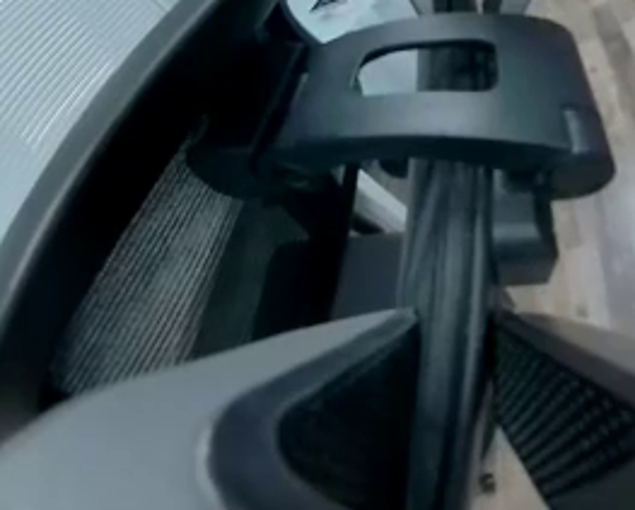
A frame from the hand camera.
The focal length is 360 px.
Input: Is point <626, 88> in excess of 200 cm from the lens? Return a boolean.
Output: false
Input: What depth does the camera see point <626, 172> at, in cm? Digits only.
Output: 86
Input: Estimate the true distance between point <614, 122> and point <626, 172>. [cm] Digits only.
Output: 22
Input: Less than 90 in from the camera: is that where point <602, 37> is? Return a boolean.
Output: true
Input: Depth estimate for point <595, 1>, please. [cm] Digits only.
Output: 108
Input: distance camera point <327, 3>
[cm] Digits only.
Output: 96
